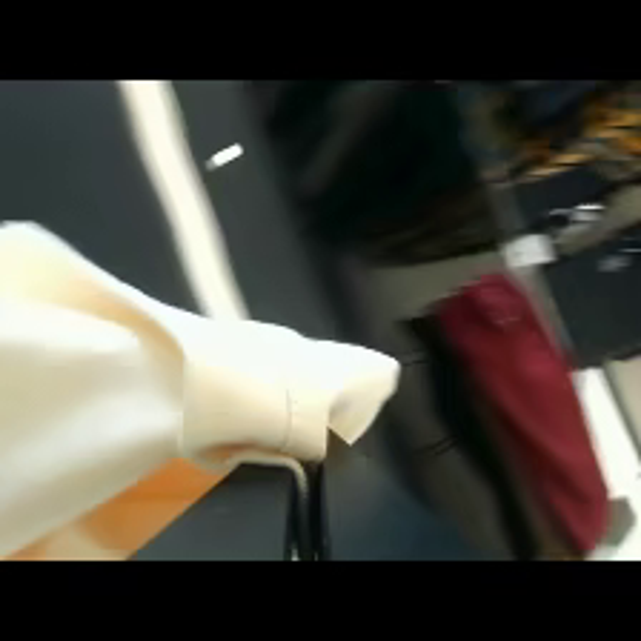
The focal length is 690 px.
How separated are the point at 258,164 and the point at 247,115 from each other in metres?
0.062

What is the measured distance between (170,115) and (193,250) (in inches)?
5.87

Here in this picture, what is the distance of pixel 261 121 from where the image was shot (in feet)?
2.496

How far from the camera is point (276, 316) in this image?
25.97 inches

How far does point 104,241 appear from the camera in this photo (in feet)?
1.864

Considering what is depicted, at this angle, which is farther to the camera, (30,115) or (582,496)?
(582,496)

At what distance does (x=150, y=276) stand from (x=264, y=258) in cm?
13.6

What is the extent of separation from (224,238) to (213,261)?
0.033m

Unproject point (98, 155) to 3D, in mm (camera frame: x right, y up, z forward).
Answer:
(-174, 153, 598)

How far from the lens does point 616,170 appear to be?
113.1cm

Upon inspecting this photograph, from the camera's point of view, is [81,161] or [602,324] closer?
[81,161]

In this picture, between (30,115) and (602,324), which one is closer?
(30,115)

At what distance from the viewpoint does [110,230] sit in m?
0.576

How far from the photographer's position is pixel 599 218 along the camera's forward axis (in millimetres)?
1126

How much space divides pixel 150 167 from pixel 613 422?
741 millimetres

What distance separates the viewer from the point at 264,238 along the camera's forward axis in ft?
2.272

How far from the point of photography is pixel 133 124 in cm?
63.7

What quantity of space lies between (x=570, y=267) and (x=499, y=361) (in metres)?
0.317

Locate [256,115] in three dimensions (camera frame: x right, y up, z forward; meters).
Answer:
(-0.047, 0.239, 0.759)

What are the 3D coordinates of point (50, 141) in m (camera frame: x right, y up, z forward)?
(-0.207, 0.159, 0.572)

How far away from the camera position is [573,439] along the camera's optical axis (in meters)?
0.796
